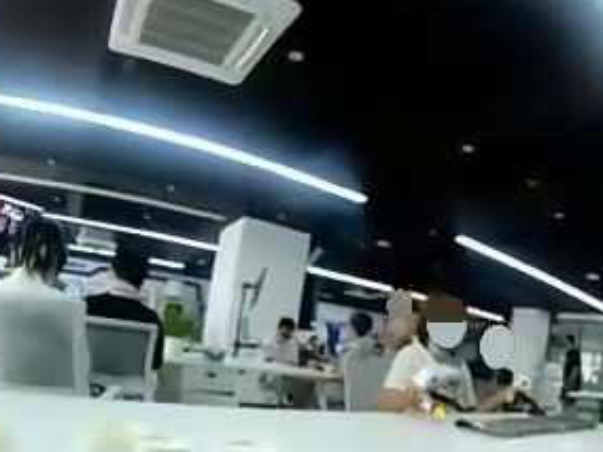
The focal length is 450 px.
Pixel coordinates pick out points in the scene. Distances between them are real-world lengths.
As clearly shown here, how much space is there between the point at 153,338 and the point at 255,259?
3654 mm

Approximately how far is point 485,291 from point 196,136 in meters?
3.66

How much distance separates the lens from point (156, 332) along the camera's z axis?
6.904 feet

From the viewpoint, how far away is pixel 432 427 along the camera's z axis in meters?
1.10

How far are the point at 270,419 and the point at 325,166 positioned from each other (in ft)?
11.31

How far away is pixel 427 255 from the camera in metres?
5.38

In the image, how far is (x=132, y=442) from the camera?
0.36 meters

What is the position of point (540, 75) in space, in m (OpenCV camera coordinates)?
(1.340, -1.015, 2.399)

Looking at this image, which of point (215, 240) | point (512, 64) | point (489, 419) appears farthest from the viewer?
point (215, 240)

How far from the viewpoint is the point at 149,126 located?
3827mm

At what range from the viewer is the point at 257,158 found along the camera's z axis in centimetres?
427.3

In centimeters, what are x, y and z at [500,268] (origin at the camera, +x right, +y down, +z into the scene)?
(236.8, 45.9, 503.7)

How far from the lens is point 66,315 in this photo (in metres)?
1.35

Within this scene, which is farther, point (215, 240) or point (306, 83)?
point (215, 240)

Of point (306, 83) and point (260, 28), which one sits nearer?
point (260, 28)

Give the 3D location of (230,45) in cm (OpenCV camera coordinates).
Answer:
(-46.7, -105.1, 246.2)

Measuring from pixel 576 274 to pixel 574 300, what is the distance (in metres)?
0.33

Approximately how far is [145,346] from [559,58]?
2675 millimetres

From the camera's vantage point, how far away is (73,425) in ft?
2.19

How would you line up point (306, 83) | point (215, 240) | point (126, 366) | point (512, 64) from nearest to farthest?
point (126, 366)
point (512, 64)
point (306, 83)
point (215, 240)

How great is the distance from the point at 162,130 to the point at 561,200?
362.9cm

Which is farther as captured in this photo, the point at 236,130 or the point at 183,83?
the point at 236,130

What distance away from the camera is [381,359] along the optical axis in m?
1.90
